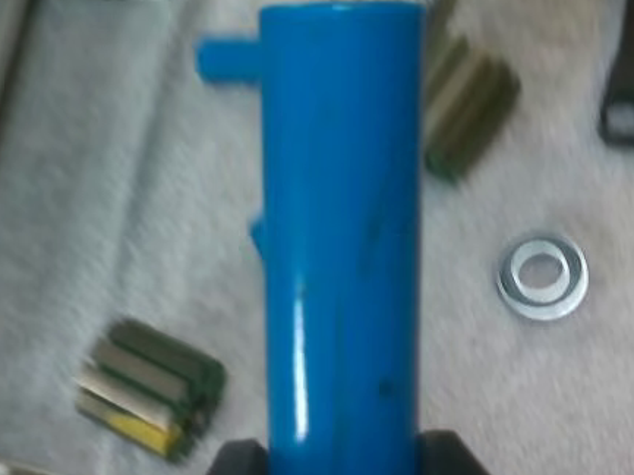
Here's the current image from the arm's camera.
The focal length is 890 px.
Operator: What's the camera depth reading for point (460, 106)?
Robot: Point (460, 106) sits about 0.302m away.
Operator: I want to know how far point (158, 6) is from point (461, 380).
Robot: Straight line: 0.197m.
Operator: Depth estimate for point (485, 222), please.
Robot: 0.322m or so.
